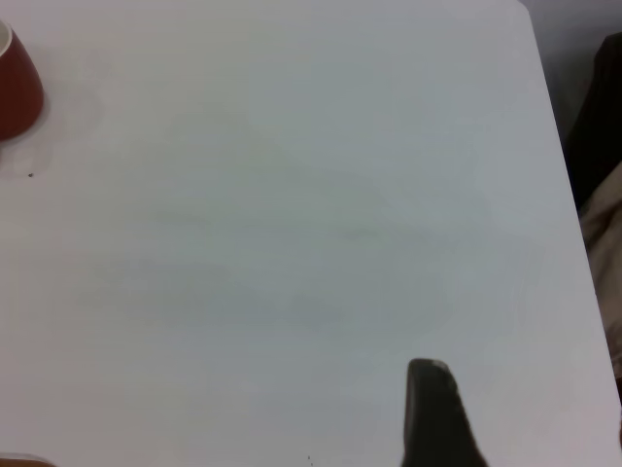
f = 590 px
Could you estimate how far pixel (566,388) is from the camera?
Options: 11.3in | 6.7in | 4.0in | 18.9in
18.9in
Could you estimate how far pixel (550,402) is from the camera?
Options: 9.0in | 18.7in
18.7in
Could you estimate how far pixel (403,87) is from the camera?
Options: 13.2in | 24.7in | 7.0in
24.7in
Could you estimate how far pixel (136,143) is from the camera?
Options: 50.8in | 33.7in | 22.3in
22.3in
Could you estimate how far pixel (272,352) is from the camera?
Options: 18.8in | 37.5in
18.8in
Could you estimate how far pixel (349,17) is from the camera?
Options: 13.3in | 18.8in | 37.4in | 26.5in
26.5in
distance pixel (550,402) and pixel (272,352)
Options: 8.9in | 13.0in
8.9in
is pixel (70,141) closer than 10in to the camera
Options: Yes | No
No
